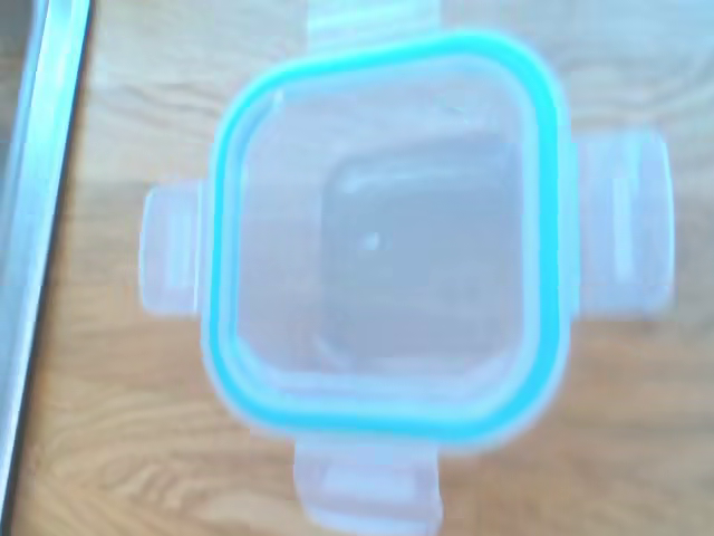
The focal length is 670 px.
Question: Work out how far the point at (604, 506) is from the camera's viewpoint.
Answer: 24.0 cm

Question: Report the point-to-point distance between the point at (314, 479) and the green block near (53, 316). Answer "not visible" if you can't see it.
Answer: not visible

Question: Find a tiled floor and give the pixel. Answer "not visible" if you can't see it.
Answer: not visible

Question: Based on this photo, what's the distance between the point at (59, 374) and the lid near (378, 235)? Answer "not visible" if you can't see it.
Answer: 18.6 cm

